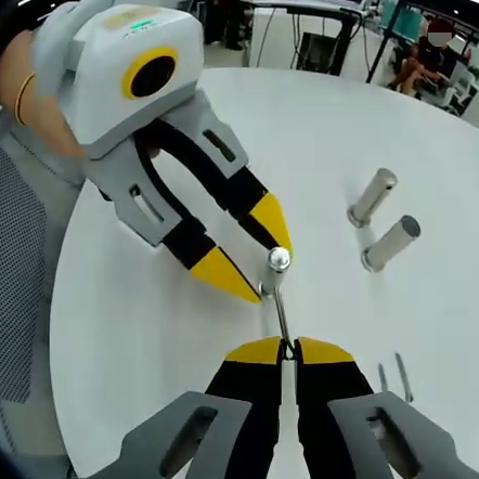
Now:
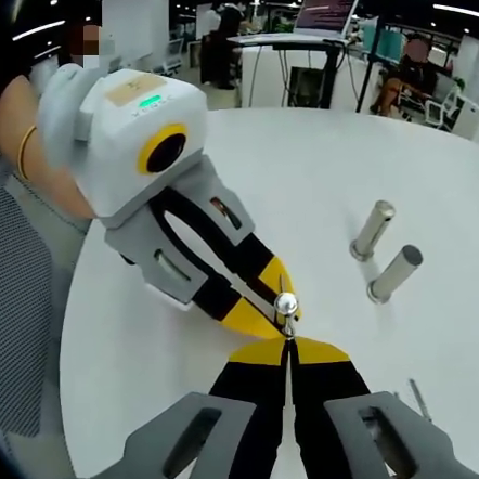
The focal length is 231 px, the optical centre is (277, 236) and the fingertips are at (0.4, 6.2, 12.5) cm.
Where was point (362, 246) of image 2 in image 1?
[360, 212]
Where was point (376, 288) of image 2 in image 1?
[371, 256]
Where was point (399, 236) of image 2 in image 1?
[397, 207]
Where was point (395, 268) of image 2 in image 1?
[392, 238]
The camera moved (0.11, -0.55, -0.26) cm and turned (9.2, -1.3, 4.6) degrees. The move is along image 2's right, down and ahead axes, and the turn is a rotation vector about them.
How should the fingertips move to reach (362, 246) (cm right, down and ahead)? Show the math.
Same point in image 1: (360, 212)
Lens distortion: small
Without the rotation = (360, 212) rotated by (-9.2, 1.3, -4.6) degrees = (365, 242)
Shift in y = 242 - 246 = -4 px, too small to triangulate
Depth by eye ≈ 21.2 cm
Right of the camera ≈ 8.2 cm
Down from the camera ≈ 1.0 cm
Offset = (right, down, depth) - fingertips = (8.2, 1.0, 21.2) - (0.4, 6.2, 12.5) = (7.8, -5.2, 8.7) cm
Between the fingers? no
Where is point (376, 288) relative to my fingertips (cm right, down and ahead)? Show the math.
Same point in image 1: (371, 256)
Lens distortion: too large to triangulate
Depth by eye ≈ 18.8 cm
Right of the camera ≈ 8.8 cm
Down from the camera ≈ 4.6 cm
Offset = (right, down, depth) - fingertips = (8.8, 4.6, 18.8) - (0.4, 6.2, 12.5) = (8.4, -1.6, 6.3) cm
Between the fingers? no
